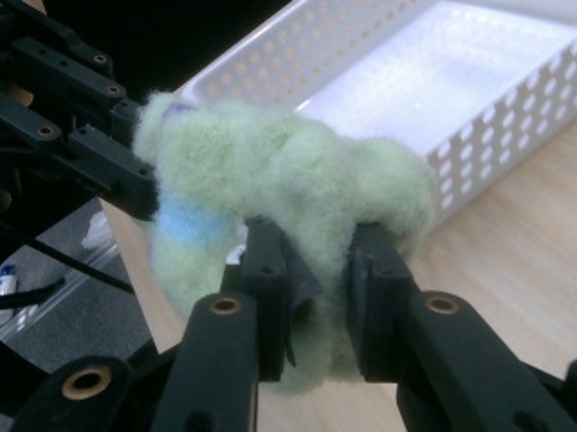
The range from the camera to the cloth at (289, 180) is 8.6 cm.
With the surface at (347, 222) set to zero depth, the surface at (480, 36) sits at 25.5 cm.
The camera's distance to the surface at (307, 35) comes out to 34.9 cm.
